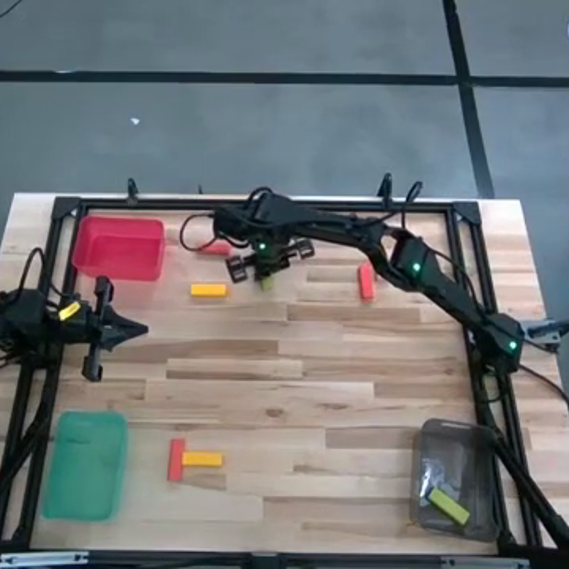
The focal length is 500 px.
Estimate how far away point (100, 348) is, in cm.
86.5
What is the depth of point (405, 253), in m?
0.824
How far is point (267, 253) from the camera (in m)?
0.966
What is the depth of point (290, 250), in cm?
104.3
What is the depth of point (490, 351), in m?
0.922
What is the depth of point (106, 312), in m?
0.865
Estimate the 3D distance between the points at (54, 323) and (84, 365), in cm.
9.6
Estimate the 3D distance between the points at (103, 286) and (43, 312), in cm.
10.8
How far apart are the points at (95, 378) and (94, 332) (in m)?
0.078
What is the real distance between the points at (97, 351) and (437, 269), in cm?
59.5
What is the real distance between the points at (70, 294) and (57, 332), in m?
0.074
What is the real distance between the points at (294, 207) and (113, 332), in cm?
37.7
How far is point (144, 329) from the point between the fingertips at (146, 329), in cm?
0.6
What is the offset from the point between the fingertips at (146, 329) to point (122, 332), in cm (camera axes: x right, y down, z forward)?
-3.8, 0.4, -1.5
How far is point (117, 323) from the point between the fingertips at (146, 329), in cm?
5.0
